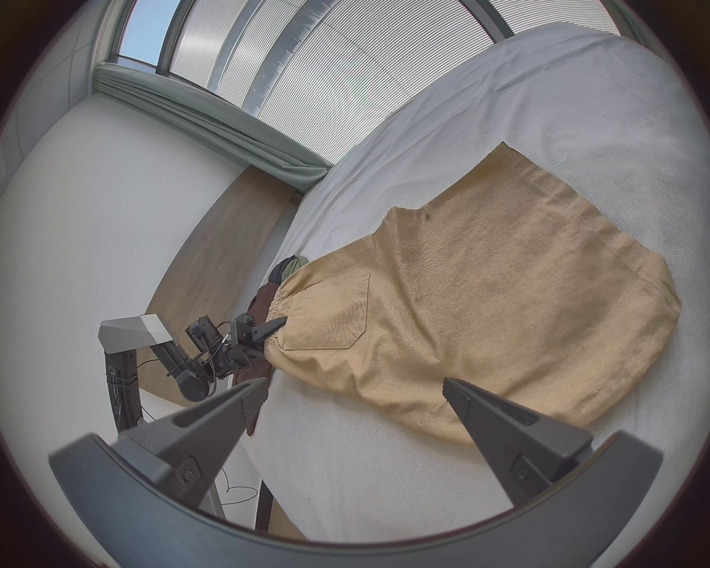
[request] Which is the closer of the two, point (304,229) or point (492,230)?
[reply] point (492,230)
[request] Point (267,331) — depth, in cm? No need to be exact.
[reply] roughly 31 centimetres
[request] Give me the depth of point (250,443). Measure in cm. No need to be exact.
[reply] roughly 35 centimetres
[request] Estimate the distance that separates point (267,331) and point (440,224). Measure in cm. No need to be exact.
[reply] roughly 31 centimetres
